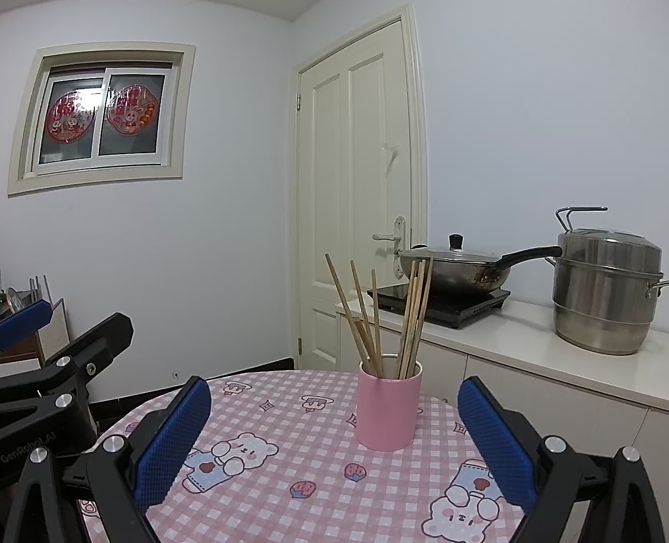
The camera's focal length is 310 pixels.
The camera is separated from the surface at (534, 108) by 762 mm.
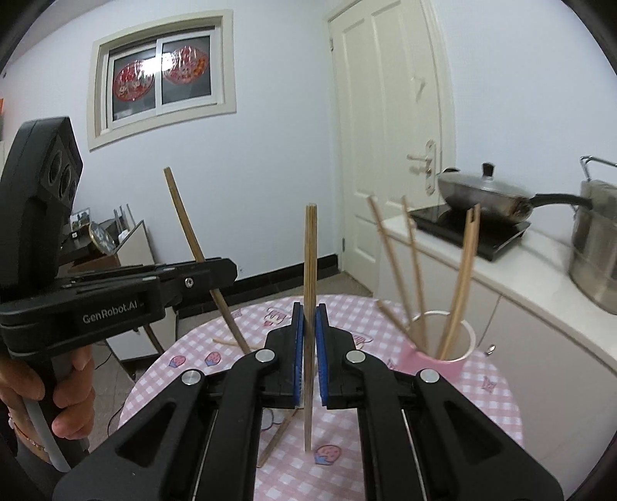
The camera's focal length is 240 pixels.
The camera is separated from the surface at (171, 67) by 1037 mm.
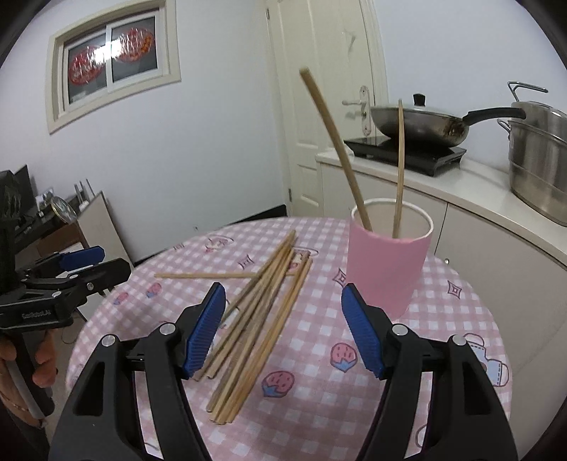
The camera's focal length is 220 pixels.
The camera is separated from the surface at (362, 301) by 96 mm.
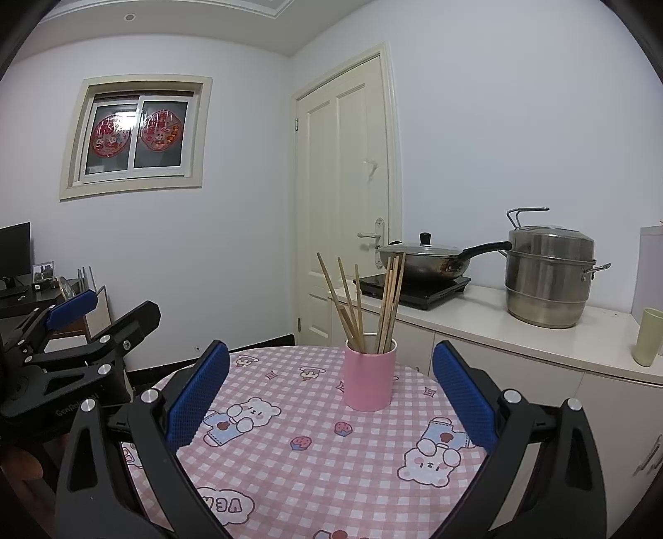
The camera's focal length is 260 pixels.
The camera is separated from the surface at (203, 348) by 1600 mm.
